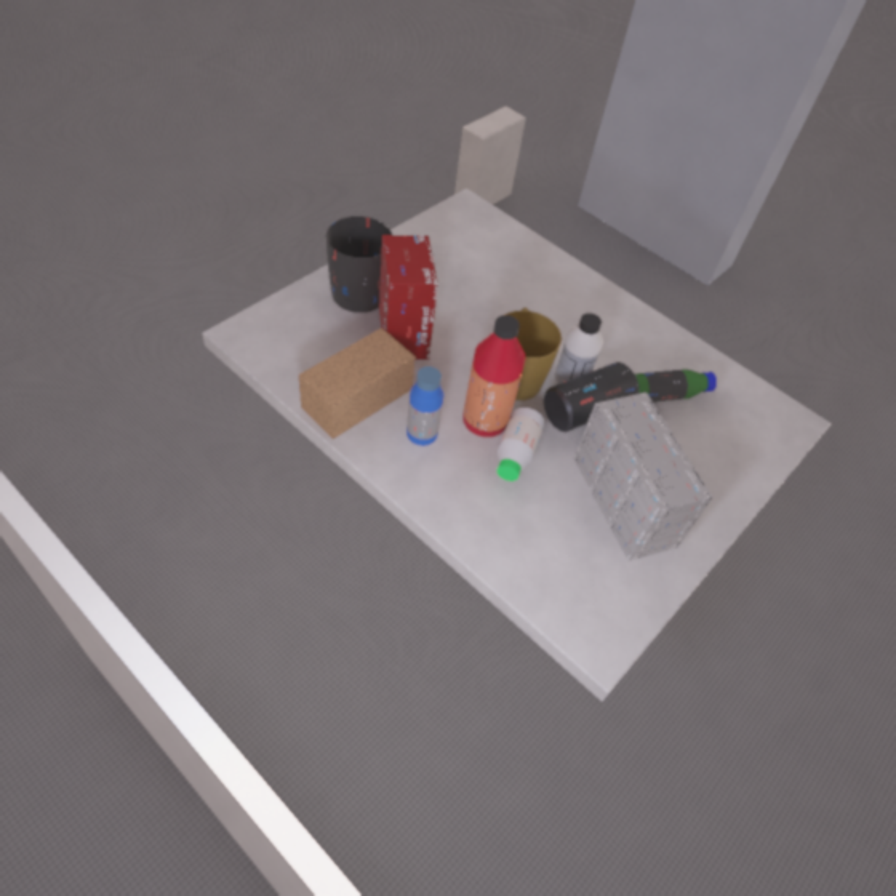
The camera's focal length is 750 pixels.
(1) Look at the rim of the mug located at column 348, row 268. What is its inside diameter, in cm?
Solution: 9.4
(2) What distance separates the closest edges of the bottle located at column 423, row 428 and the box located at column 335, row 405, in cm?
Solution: 4.4
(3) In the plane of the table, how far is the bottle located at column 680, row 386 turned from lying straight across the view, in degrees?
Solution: 12
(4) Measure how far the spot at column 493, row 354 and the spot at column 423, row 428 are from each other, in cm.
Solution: 13.8
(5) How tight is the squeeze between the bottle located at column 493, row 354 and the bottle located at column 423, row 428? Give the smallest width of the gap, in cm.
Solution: 3.9
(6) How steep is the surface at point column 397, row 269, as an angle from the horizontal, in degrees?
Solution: 1
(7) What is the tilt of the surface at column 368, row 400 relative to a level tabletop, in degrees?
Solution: 90
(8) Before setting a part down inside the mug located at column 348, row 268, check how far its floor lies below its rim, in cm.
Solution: 10.3
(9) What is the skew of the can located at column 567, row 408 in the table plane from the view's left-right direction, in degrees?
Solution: 30
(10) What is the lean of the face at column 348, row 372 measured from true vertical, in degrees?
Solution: 90
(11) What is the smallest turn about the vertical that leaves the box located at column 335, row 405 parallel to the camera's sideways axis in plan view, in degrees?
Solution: 44
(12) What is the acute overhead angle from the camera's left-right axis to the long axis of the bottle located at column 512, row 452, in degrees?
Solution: 71
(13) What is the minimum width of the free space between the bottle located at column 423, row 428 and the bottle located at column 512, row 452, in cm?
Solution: 8.4
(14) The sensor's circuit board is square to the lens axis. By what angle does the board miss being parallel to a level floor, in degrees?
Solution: 37
